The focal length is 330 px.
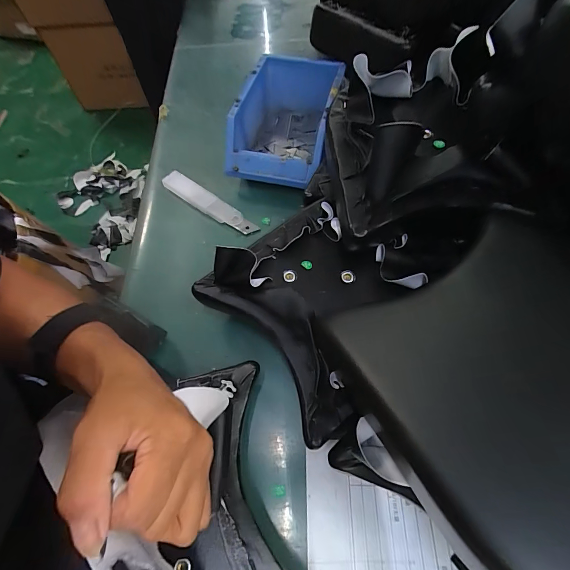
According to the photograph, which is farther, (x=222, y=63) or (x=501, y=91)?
(x=222, y=63)

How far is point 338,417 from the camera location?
0.244 meters

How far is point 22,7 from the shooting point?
4.433 ft

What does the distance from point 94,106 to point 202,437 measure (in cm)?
194.8

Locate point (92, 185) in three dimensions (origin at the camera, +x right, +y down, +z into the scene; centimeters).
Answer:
(-83.3, -43.0, 140.9)

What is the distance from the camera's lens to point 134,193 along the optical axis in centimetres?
140.2

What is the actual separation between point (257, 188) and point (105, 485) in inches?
13.69

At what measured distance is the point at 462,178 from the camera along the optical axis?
0.868 feet

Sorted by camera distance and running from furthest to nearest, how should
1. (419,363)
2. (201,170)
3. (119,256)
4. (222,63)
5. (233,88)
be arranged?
1. (119,256)
2. (222,63)
3. (233,88)
4. (201,170)
5. (419,363)

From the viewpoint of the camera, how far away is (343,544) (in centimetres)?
25.1

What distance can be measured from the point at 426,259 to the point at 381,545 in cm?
22.6

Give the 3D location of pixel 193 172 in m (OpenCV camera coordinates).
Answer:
(-0.126, -0.155, 0.450)

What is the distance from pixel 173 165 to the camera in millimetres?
457

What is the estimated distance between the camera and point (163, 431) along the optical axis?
0.174 m

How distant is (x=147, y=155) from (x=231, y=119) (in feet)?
4.138

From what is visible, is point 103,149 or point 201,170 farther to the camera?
point 103,149

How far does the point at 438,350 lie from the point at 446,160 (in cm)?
16.3

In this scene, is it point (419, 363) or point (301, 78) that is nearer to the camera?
point (419, 363)

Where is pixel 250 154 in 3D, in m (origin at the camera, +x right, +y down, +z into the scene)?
(-0.043, -0.161, 0.405)

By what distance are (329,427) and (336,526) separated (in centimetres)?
8.7

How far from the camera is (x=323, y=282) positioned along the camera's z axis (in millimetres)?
302

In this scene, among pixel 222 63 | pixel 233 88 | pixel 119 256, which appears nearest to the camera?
pixel 233 88

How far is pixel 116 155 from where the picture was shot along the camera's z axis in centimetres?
150.8
